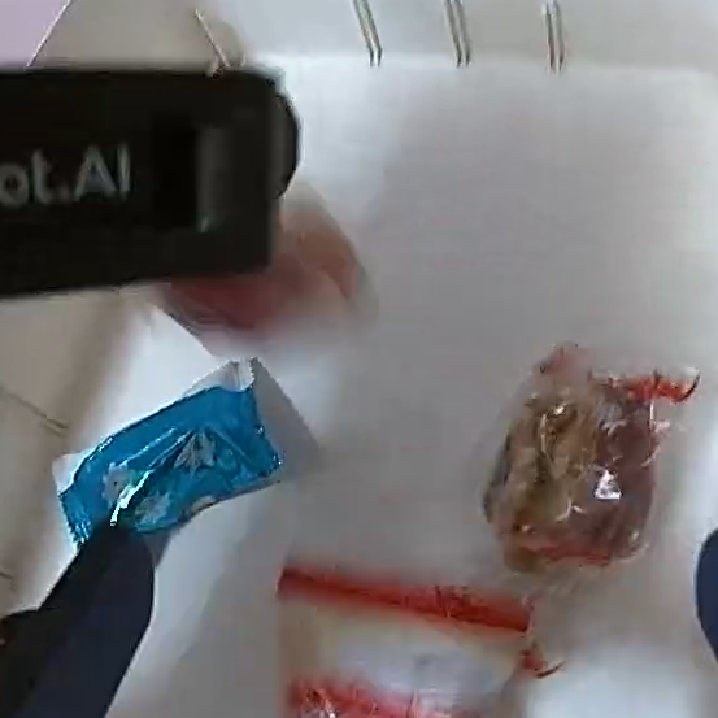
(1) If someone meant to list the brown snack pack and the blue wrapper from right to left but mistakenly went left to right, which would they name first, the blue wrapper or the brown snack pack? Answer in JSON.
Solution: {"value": "the blue wrapper"}
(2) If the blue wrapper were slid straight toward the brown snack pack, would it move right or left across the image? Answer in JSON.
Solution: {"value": "right"}
